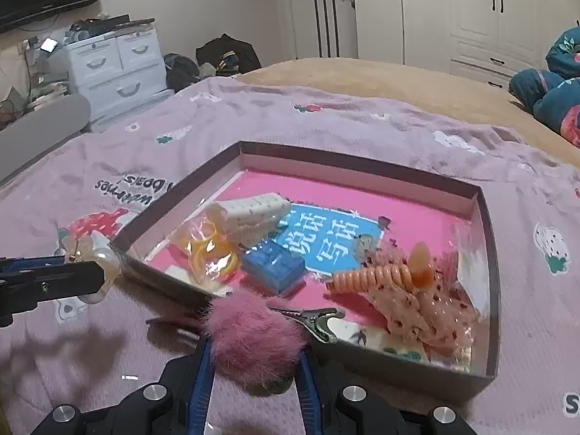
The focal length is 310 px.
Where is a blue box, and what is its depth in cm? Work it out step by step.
Pixel: (274, 269)
Edge pixels: (244, 253), (301, 286)
Apparent size = sqrt((301 - 244)**2 + (286 - 253)**2) = 66 px
Real size ~ 5.1 cm
Depth = focal length * real size / apparent size = 310 * 5.1 / 66 = 24.0 cm
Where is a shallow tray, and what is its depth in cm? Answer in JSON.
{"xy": [488, 231], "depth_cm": 21.4}
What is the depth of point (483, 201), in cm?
24.1
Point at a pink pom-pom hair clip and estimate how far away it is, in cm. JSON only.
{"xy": [254, 336], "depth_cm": 10.3}
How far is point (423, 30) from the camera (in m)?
1.617
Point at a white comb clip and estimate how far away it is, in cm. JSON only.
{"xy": [249, 217], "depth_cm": 25.7}
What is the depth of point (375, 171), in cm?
31.7
